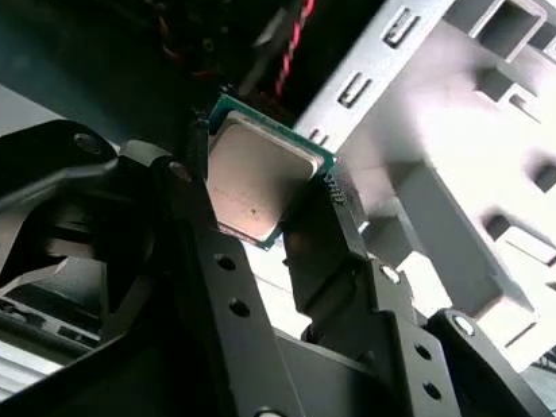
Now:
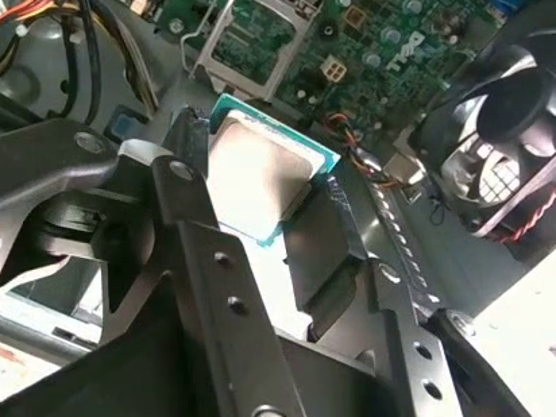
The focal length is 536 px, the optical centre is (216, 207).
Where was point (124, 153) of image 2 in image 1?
on the gripper
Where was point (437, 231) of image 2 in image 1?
hidden
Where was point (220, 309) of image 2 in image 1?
on the gripper
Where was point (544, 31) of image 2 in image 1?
out of view
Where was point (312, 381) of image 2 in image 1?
on the gripper
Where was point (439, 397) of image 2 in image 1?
on the gripper
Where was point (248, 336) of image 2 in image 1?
on the gripper
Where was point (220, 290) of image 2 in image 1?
on the gripper
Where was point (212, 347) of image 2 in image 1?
on the gripper
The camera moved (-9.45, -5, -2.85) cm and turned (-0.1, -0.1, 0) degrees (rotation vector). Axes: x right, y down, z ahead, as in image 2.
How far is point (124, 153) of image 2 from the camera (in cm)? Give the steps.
Match in image 1: it moves with the camera, so can't triangulate
Depth ≈ 12.1 cm
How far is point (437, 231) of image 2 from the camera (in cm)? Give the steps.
Match in image 1: hidden, so can't triangulate
Depth ≈ 28.1 cm
